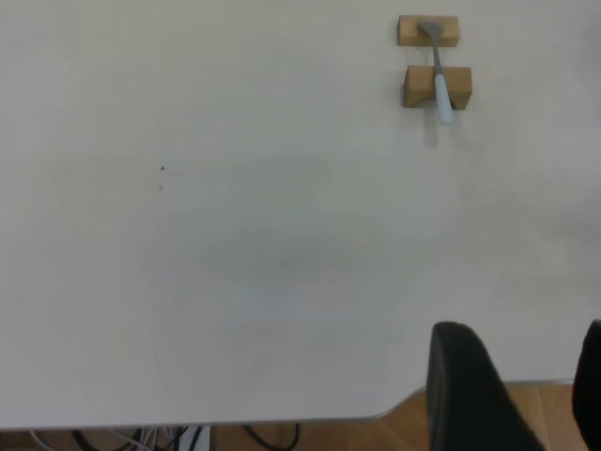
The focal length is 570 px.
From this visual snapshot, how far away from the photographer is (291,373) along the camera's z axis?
463 millimetres

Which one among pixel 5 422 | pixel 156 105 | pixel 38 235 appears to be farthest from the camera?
pixel 156 105

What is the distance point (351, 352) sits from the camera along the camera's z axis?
471mm

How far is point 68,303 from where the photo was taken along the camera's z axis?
19.29 inches

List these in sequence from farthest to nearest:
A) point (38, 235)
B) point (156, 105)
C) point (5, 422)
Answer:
point (156, 105)
point (38, 235)
point (5, 422)

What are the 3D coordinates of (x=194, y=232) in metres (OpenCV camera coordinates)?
(-0.101, 0.000, 0.519)

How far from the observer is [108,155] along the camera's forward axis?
55.5cm

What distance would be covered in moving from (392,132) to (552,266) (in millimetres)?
192

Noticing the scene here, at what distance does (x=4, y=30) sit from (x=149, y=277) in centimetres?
34.5

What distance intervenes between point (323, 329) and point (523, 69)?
1.146 feet

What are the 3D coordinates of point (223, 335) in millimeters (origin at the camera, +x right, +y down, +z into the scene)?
(-69, 86, 477)

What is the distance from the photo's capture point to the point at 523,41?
61.8cm

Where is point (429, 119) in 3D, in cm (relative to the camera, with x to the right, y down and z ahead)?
(12.2, -11.2, 57.3)

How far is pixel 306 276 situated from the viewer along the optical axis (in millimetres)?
500

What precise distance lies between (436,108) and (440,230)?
137 mm

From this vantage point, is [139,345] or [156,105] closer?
[139,345]

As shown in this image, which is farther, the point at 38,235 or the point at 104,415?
the point at 38,235

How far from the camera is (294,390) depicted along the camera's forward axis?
1.502 ft

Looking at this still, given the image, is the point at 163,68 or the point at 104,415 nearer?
the point at 104,415

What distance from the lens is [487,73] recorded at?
59.9cm

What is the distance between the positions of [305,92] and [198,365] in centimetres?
29.2

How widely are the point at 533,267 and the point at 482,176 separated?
0.322 ft

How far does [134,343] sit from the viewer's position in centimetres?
47.5
